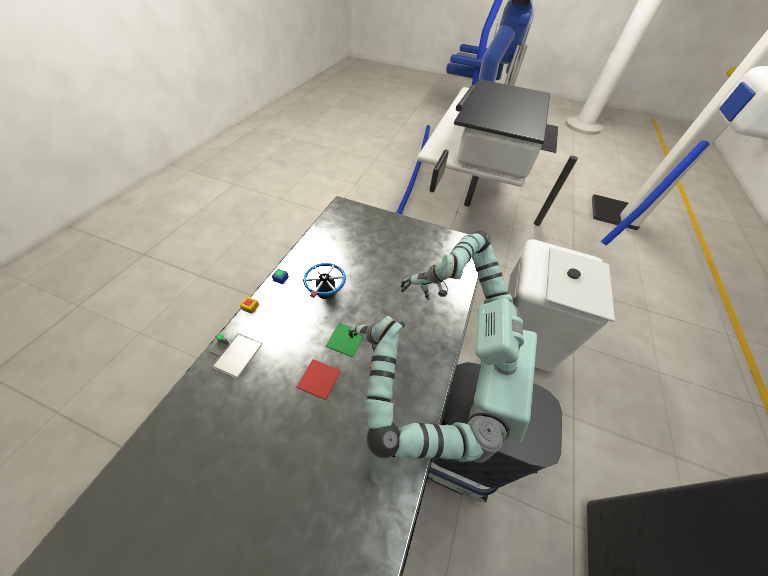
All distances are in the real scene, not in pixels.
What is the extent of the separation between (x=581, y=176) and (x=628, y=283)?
181.2 cm

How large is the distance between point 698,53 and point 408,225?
20.572 ft

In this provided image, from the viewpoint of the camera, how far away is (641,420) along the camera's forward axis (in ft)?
6.715

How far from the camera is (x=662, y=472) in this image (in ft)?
6.097

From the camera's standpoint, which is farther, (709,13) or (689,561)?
(709,13)

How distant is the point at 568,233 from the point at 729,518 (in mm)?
2695

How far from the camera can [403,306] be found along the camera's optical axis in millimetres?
1472

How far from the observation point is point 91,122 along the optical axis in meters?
2.796

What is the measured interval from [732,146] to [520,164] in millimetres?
4698

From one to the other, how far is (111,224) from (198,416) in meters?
2.833

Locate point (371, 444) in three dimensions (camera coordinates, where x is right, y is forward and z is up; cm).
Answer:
(-3.1, 77.9, -39.4)

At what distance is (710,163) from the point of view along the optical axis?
14.353 feet

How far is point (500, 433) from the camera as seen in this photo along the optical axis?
35.04 inches

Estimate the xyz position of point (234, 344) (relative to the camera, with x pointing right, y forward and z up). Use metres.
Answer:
(-0.622, 1.289, -0.235)

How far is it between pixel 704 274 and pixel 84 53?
19.288ft

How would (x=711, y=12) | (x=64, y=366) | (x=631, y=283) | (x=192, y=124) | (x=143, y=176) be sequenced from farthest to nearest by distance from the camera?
(x=711, y=12) → (x=192, y=124) → (x=143, y=176) → (x=631, y=283) → (x=64, y=366)

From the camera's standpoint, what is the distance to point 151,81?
314.7 centimetres

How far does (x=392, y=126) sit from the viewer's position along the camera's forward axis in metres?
4.540

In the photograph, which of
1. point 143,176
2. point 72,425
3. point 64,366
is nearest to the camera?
point 72,425

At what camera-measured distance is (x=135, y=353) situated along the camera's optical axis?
2.140 metres

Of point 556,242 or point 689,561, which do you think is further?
point 556,242

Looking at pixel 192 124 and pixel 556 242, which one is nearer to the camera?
pixel 556 242

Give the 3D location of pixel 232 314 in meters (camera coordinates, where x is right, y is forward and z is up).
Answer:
(-1.164, 2.380, -0.204)
